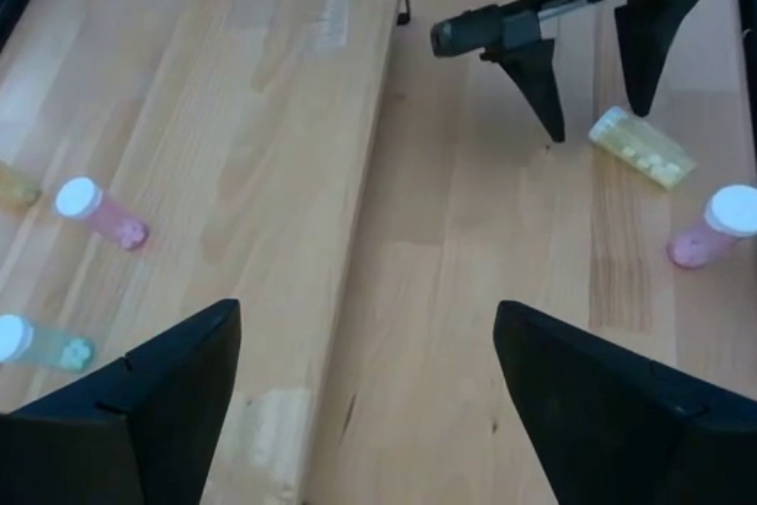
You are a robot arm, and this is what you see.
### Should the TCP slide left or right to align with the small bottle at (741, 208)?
Right for the small bottle at (741, 208).

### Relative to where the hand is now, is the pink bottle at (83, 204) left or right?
Confirmed: left.

